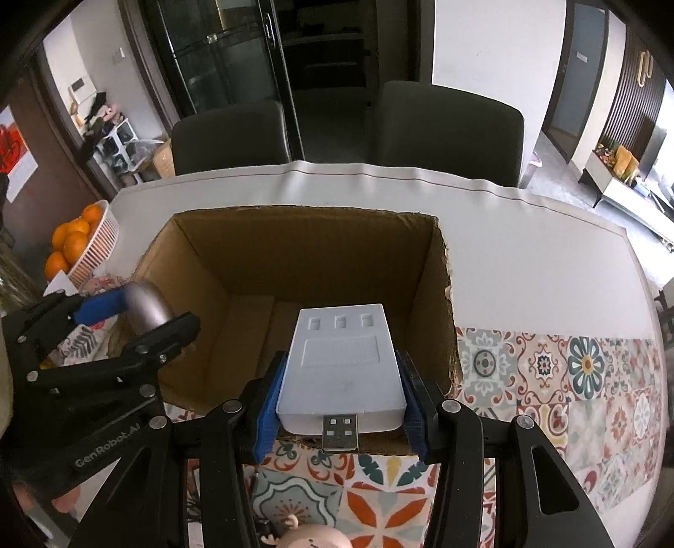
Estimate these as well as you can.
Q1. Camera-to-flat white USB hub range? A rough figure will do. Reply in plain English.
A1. Around 10 centimetres.

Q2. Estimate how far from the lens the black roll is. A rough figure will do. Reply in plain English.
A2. I can't tell, because I don't see any black roll.

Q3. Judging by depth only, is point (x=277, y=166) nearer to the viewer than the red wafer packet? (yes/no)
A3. I don't see a red wafer packet.

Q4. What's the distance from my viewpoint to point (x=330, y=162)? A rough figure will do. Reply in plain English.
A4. 159 centimetres.

